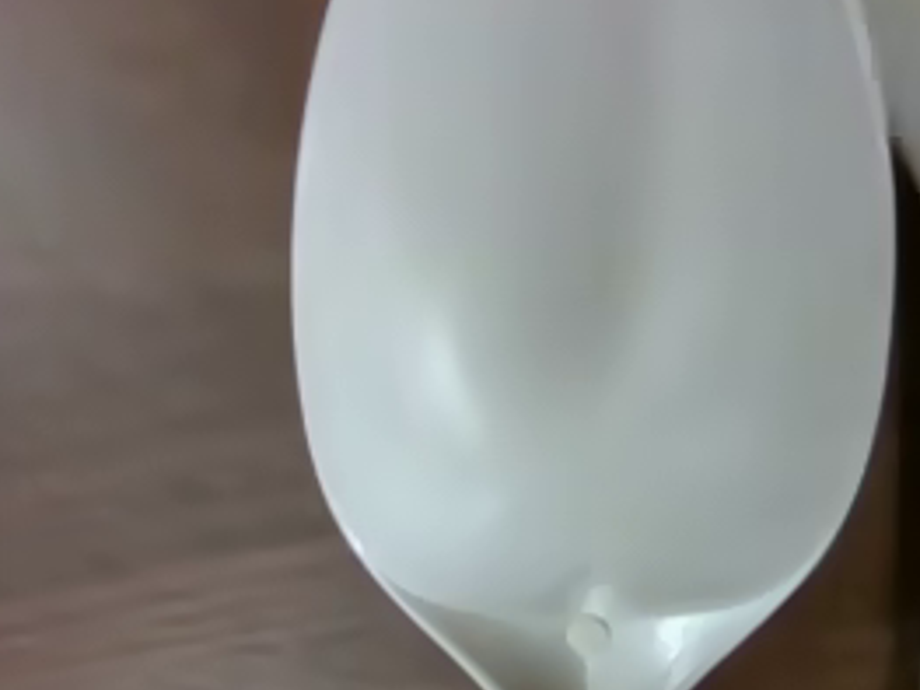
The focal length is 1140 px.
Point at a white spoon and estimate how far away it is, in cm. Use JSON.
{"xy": [596, 180], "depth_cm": 8.2}
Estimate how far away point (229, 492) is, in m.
0.10
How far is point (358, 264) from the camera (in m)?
0.09
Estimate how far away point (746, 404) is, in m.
0.09
